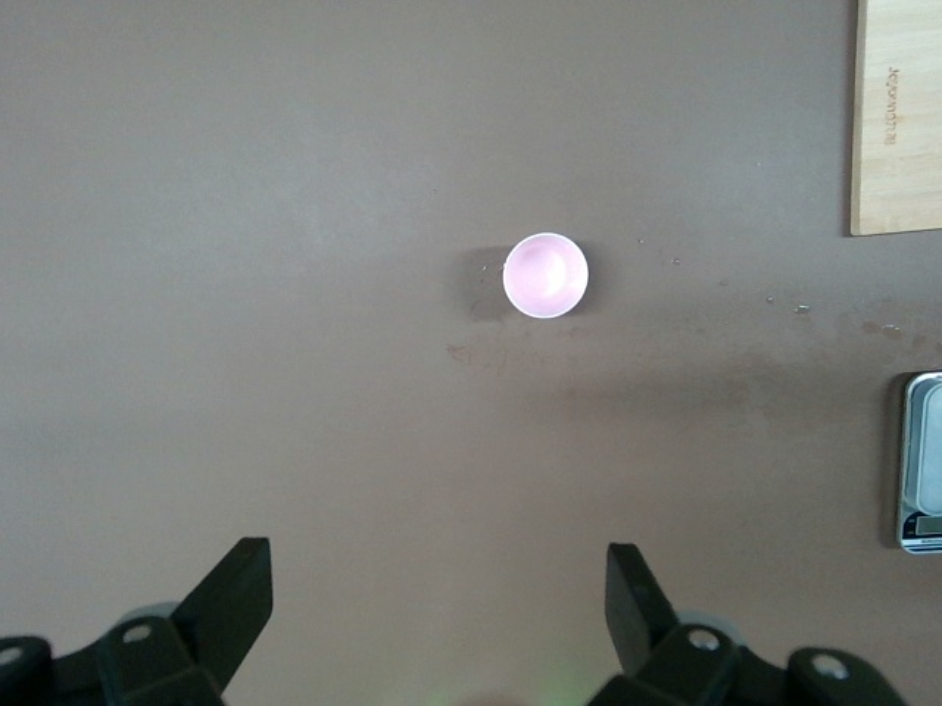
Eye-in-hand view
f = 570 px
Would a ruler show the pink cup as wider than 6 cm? yes
